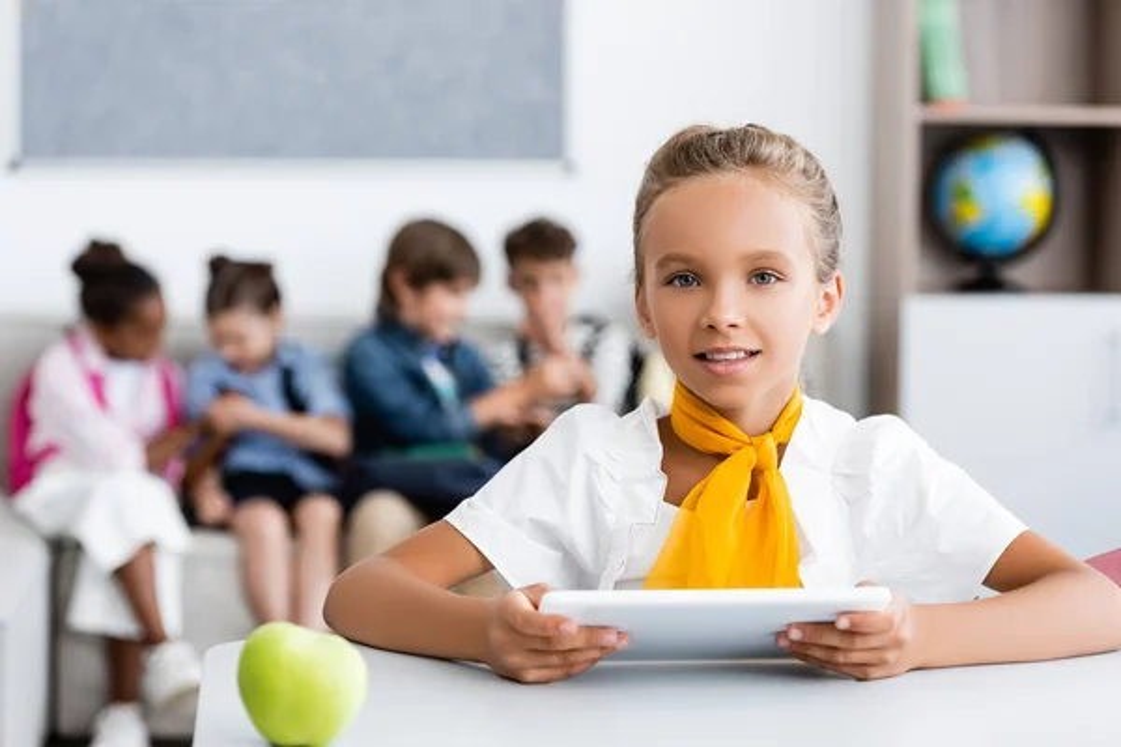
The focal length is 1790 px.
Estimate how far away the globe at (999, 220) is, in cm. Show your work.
Edge pixels: (990, 131), (990, 291)
Actual span ≈ 35.2 cm
Span in the image = 291 - 131 = 160 px
Depth = focal length × actual span / span in the image = 1790 × 35.2 / 160 = 393.8 cm
